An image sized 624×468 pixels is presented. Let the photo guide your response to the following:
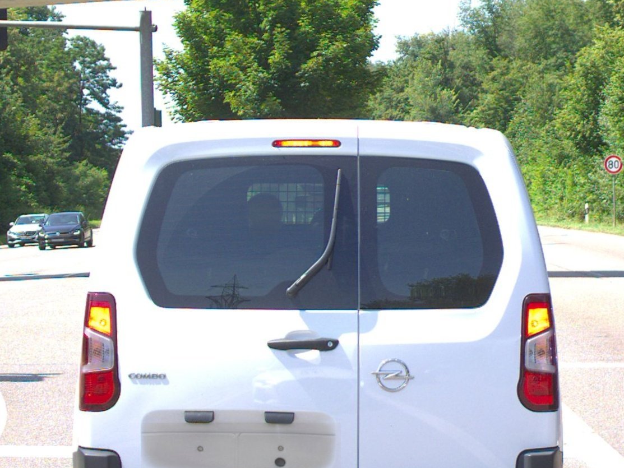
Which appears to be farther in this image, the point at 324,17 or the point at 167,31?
the point at 324,17

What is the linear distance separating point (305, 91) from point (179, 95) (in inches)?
138

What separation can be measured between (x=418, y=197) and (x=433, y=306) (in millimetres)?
1487

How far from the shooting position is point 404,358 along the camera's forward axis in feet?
21.6

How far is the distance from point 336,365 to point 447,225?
2.02 feet

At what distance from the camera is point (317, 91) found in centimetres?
4825

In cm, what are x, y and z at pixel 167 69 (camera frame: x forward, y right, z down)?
(4199, -314, -357)

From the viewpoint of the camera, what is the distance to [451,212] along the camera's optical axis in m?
6.76

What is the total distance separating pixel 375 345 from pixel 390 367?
99mm

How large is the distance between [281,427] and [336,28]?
4251 centimetres

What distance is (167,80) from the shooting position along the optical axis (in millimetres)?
41984

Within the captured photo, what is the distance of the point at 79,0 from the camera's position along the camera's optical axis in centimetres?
4096

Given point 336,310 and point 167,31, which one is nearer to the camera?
point 336,310

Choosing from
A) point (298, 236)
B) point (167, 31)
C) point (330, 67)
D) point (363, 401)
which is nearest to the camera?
point (363, 401)

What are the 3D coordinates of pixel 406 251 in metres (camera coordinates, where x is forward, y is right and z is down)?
(6.65, 0.33, 0.06)

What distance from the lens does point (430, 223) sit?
8.24 m

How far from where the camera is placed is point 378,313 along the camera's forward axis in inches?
261

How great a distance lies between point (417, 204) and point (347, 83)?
4215 centimetres

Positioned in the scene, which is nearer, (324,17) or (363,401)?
(363,401)

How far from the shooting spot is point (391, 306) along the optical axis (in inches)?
261

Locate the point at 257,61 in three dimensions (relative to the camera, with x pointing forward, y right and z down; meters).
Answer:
(48.87, -1.39, -4.36)

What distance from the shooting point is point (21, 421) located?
13009mm

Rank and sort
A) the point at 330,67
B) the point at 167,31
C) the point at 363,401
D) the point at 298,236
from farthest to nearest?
the point at 330,67, the point at 167,31, the point at 298,236, the point at 363,401
